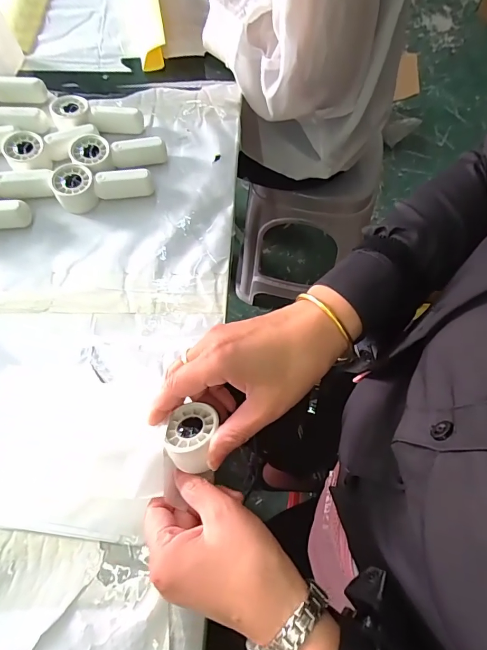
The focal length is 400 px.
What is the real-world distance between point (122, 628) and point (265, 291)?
36.42 inches

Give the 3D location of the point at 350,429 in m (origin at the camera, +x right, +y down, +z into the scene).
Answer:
(0.099, 0.096, 0.363)

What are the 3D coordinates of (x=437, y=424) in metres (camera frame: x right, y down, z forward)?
(0.096, 0.049, 0.196)

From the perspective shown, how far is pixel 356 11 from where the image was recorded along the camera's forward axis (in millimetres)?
480

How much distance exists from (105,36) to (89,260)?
42.0 centimetres

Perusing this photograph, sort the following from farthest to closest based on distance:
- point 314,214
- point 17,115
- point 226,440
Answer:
point 314,214, point 17,115, point 226,440

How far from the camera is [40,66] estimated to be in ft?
1.912

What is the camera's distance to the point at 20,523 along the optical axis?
32.9 centimetres

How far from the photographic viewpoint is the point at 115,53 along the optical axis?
0.596 meters

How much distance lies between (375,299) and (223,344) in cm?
12.2

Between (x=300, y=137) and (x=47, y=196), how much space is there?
41.3 cm

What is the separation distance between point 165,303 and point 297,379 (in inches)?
7.63

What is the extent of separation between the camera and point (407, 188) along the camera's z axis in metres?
1.429

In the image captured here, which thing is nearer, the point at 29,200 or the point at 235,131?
the point at 29,200

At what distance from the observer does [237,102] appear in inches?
21.73

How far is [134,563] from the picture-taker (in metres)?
0.319

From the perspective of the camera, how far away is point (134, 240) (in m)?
0.452

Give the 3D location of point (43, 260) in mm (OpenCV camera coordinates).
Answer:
(-222, -71, 439)

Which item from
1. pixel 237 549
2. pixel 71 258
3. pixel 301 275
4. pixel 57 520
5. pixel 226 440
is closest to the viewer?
pixel 237 549

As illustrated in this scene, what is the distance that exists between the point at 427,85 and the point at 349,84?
138.4 cm

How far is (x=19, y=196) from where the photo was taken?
1.518 ft

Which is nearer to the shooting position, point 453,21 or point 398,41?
point 398,41

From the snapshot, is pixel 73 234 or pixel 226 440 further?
pixel 73 234
